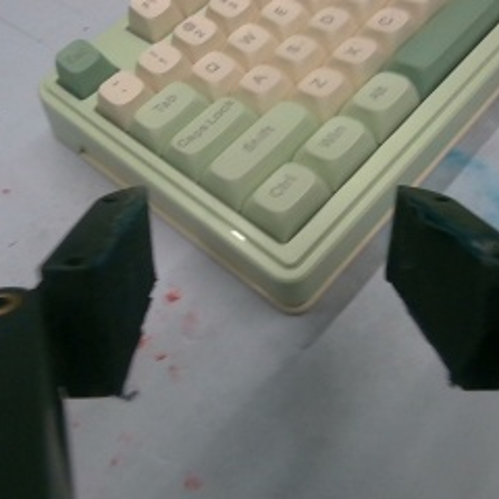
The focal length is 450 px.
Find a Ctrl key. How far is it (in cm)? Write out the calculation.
Location: (292, 194)
Edges: (261, 226), (312, 174)
Size in the image = √((312 - 261)² + (226 - 174)²) = 73 px
Physical size ≈ 2.1 cm
Distance = focal length · physical size / size in the image = 450 · 2.1 / 73 = 12.9 cm
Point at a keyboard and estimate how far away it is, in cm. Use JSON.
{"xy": [271, 109], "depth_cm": 15.0}
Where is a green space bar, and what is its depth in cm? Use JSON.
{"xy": [456, 25], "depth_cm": 15.5}
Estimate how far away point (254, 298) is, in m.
0.15
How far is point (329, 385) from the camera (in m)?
0.13
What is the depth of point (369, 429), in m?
0.12
